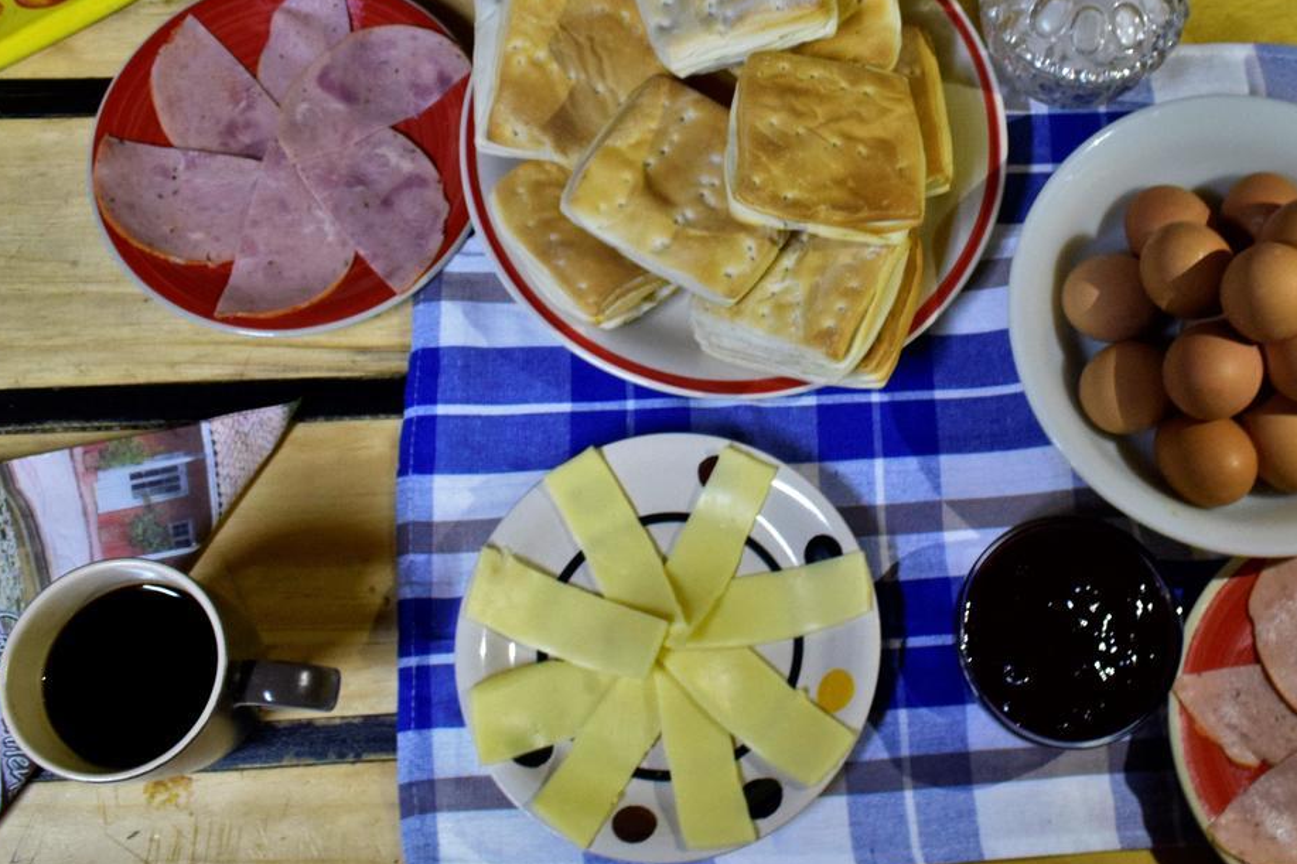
Distance (the white bowl of eggs located at (1243, 325), the blue and white checkered table runner located at (914, 508)) = 176 millimetres
width of the black polka dot plate located at (799, 658) in scene = 194 millimetres
